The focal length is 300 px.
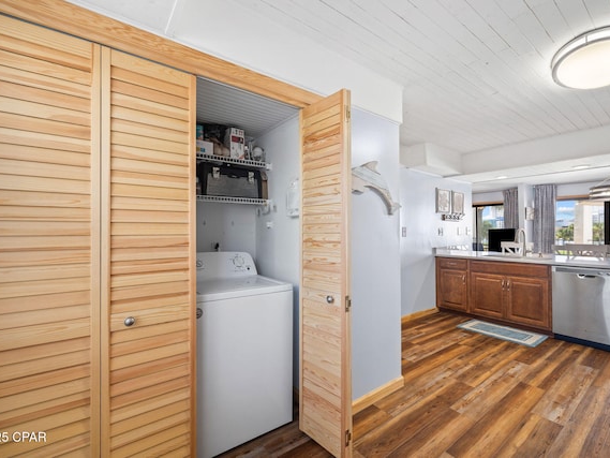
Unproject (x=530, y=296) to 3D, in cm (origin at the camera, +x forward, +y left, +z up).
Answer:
(364, -278, -83)

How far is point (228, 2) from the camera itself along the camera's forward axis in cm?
165

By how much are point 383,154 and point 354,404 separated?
1.88 meters

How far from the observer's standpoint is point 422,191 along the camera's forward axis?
178 inches

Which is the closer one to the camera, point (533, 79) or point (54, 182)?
point (54, 182)

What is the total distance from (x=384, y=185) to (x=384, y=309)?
3.25ft

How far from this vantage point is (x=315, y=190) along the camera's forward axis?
180 centimetres

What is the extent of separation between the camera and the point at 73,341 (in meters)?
1.22

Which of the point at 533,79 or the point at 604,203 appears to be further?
the point at 604,203

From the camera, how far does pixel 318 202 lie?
1.78 m

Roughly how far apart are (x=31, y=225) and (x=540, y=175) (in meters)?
6.21

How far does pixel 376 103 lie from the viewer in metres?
2.35

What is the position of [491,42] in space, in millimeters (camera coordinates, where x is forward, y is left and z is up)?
(1973, -1245, 1243)

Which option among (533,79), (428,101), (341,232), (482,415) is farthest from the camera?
(428,101)

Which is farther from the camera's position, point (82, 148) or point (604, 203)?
point (604, 203)

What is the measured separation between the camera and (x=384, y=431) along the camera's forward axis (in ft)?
6.33

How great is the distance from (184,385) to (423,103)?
3.02m

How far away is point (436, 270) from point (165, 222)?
14.1ft

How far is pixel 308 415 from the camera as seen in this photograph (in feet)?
6.06

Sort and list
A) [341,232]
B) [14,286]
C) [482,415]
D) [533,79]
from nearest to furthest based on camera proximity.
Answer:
[14,286] → [341,232] → [482,415] → [533,79]

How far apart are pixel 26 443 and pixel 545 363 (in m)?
3.77

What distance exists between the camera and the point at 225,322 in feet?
5.70

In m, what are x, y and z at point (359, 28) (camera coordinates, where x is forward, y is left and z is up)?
(1.85, -0.34, 1.24)
